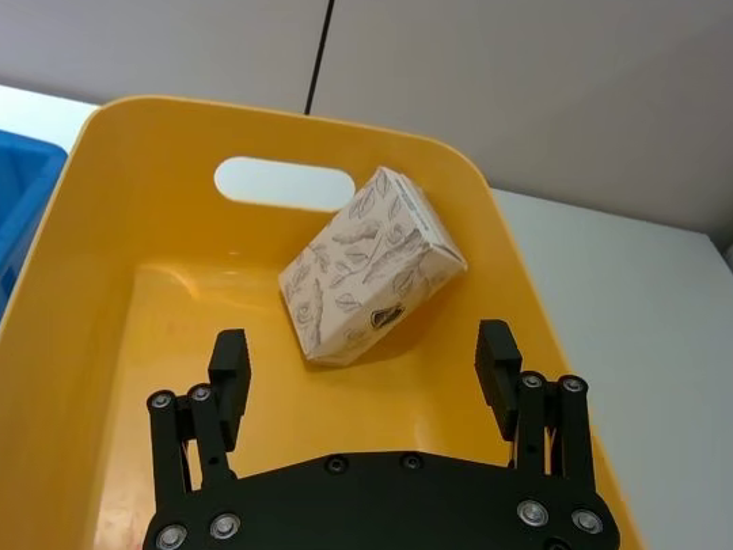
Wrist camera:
* **the spot at pixel column 524, row 246 depth (from camera) (millimeters):** 460
* **the spot at pixel column 502, row 222 camera range (millimeters):** 262
* **the spot at pixel column 242, row 193 depth estimate (millimeters):** 398
* **depth gap the spot at pixel column 421, row 380 vs the spot at pixel column 223, row 474 (millimeters):** 189
